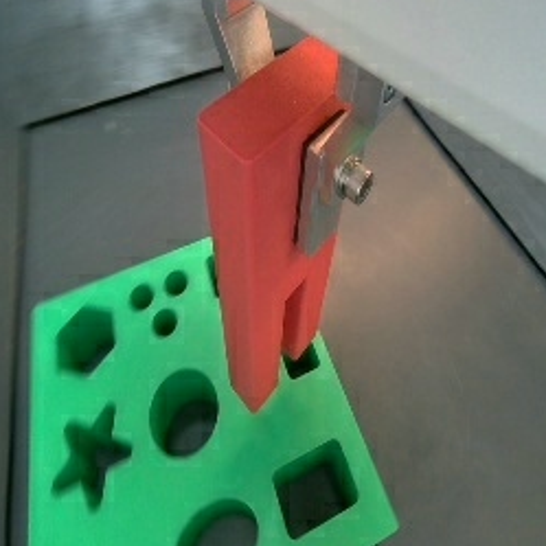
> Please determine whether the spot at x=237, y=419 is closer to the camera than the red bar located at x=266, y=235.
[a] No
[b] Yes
[a] No
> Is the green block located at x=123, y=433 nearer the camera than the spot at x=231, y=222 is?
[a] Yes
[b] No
[b] No
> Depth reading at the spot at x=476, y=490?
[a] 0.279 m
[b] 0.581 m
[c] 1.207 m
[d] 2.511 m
[a] 0.279 m
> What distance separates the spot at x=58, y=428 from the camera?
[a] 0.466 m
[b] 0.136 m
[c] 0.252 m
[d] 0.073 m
[c] 0.252 m
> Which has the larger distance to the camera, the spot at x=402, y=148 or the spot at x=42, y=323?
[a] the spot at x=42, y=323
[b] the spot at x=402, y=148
[b] the spot at x=402, y=148
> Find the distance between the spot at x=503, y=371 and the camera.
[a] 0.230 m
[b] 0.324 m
[b] 0.324 m
